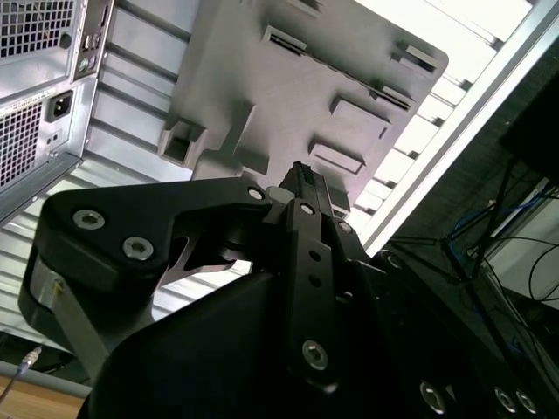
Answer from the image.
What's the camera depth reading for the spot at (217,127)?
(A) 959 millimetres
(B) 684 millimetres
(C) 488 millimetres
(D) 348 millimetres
D
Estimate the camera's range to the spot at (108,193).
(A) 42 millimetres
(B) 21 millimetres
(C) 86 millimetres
C
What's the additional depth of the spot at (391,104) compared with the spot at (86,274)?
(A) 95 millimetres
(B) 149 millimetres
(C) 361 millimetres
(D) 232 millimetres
D
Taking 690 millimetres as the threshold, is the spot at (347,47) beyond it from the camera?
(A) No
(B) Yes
A
